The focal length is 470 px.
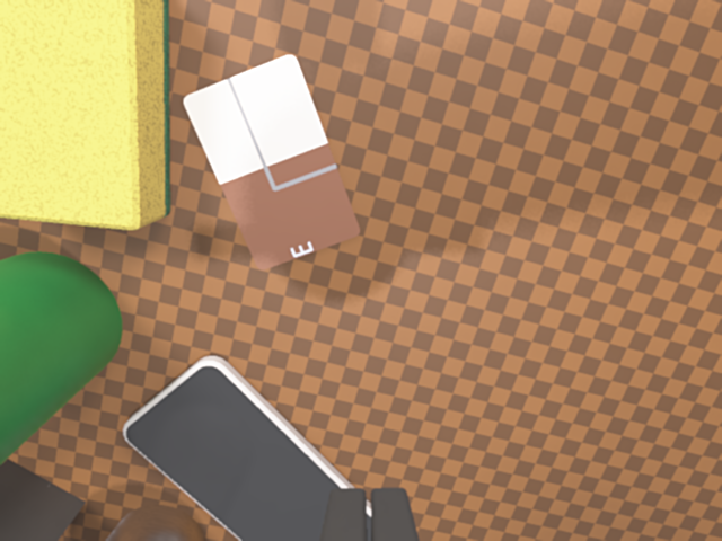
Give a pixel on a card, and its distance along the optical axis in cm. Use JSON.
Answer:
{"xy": [273, 162], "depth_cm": 21.7}

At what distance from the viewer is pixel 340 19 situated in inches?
7.93

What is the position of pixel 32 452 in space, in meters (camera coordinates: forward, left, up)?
(0.259, 0.182, -0.101)

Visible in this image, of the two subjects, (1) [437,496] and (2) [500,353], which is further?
(1) [437,496]

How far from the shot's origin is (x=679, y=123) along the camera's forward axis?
0.707 ft

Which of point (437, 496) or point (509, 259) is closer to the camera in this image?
point (509, 259)

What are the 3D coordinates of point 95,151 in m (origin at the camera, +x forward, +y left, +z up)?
(0.180, 0.102, 0.046)

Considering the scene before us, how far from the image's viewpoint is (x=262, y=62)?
8.10 inches

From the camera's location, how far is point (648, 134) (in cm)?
21.7

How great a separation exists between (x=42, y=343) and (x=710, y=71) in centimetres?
30.4

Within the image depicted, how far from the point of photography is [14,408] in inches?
6.39

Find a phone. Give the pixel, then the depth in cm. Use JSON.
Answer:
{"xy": [236, 455], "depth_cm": 25.2}

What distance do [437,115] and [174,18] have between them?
12.1cm

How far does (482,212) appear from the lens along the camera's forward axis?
22.6 cm

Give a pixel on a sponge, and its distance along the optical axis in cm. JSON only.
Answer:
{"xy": [85, 112], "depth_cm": 17.6}

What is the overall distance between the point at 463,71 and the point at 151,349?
0.670 ft

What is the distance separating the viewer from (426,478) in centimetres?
26.8

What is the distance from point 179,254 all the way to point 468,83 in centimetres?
15.7

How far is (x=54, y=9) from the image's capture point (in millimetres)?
166

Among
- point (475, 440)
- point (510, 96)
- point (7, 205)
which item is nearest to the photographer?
point (7, 205)
